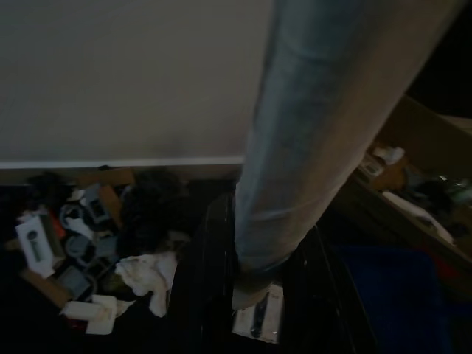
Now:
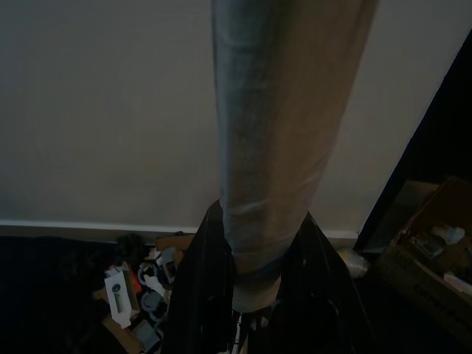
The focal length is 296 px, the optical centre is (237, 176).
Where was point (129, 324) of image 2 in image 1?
[52, 272]
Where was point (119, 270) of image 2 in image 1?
[34, 215]
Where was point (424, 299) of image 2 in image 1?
[364, 217]
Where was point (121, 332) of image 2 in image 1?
[43, 282]
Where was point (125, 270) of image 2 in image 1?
[42, 214]
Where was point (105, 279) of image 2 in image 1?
[17, 227]
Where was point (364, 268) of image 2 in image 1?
hidden
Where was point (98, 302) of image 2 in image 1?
[12, 253]
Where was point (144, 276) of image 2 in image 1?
[67, 219]
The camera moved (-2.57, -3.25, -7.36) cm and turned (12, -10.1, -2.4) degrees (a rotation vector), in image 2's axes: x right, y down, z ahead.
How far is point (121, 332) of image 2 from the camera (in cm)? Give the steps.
Same point in image 1: (43, 282)
Lens distortion: small
With the camera's turn undone = (43, 282) rotated by (-12, 10.1, 2.4) degrees = (91, 336)
Disparity in x = 91 - 121 = -30 px
Pixels from centre = 91 - 237 = -146 px
Depth = (focal length * move right - pixels from centre * move ahead) / disparity = (296 * (-2.57) - (-146) * (-7.36)) / (-30) = (-760.72 - 1074.56) / (-30) = -1835.28 / (-30) = 61.2 cm
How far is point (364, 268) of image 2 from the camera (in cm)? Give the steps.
Same point in image 1: hidden, so can't triangulate
Depth by eye ~ 65.1 cm
